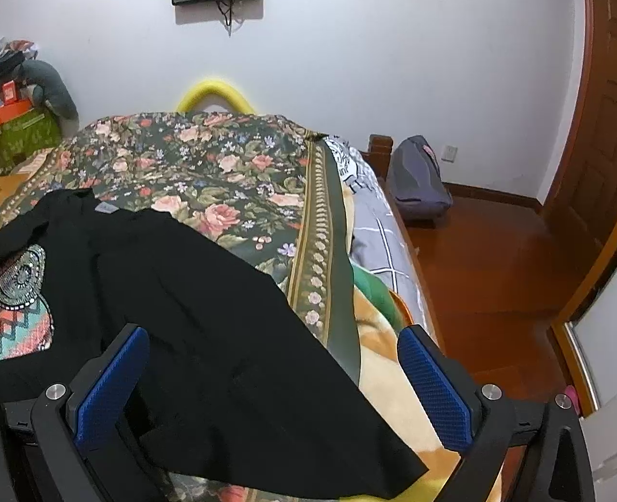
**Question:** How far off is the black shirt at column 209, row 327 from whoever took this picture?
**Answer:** ~20.9 centimeters

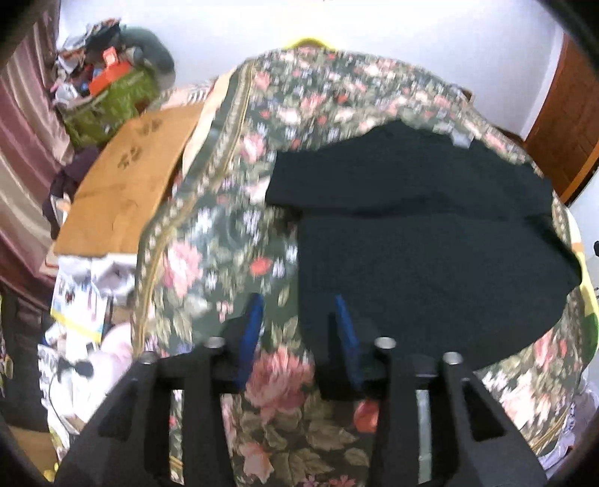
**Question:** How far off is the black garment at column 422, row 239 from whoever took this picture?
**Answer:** ~17.2 centimeters

